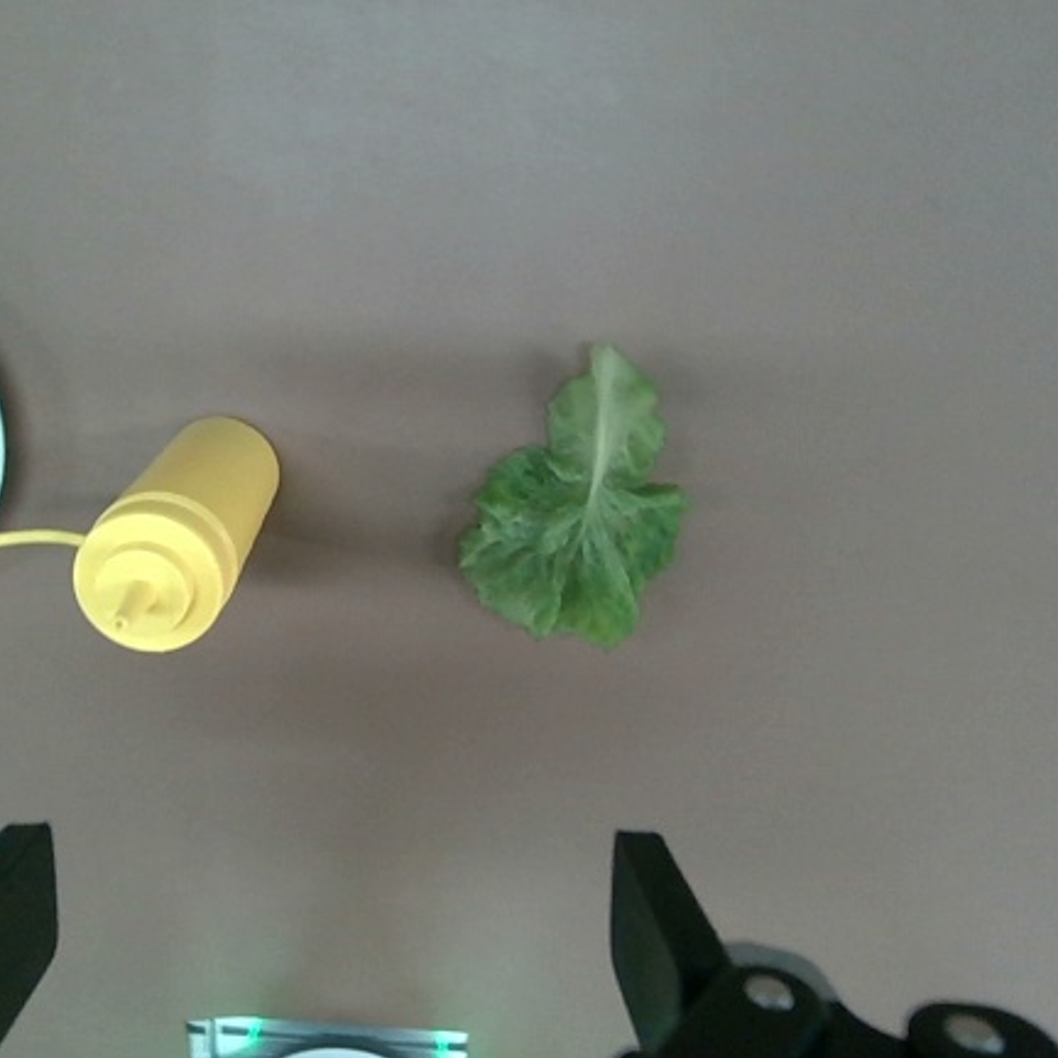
To crop away whatever lies beyond the yellow squeeze bottle seen at (157, 566), on the side opposite the lettuce leaf, which edge of the image would you trim, left or right? Answer: left
If the arm picks up the lettuce leaf and sets it down on the yellow squeeze bottle seen at (157, 566), is its sideways motion in the image leftward? Answer: yes
